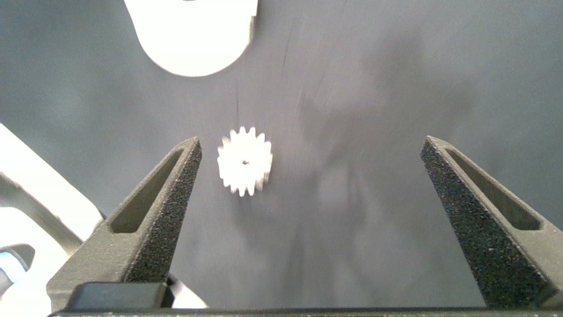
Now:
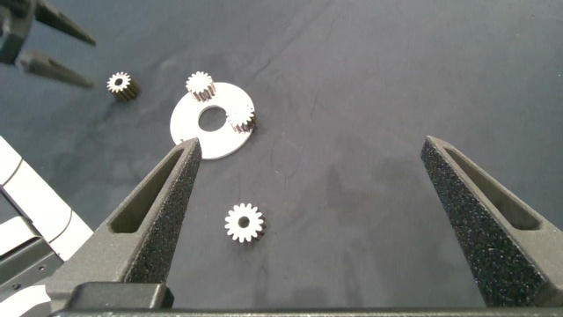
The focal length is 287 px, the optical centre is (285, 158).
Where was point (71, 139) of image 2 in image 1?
out of view
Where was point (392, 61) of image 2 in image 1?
out of view
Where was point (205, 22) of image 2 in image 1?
out of view
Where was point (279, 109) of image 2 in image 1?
out of view
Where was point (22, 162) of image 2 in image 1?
out of view
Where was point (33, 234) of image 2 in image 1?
out of view
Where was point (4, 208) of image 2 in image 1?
out of view
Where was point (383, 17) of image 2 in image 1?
out of view
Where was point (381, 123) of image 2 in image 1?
[456, 16]
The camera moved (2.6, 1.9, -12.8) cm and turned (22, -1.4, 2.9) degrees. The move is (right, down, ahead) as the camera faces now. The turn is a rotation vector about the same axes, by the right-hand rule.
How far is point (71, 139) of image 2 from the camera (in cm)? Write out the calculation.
Match in image 1: out of view, so can't triangulate
Estimated depth ≈ 47.9 cm
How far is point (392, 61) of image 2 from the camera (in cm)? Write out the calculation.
Match in image 1: out of view, so can't triangulate
Estimated depth ≈ 48.7 cm
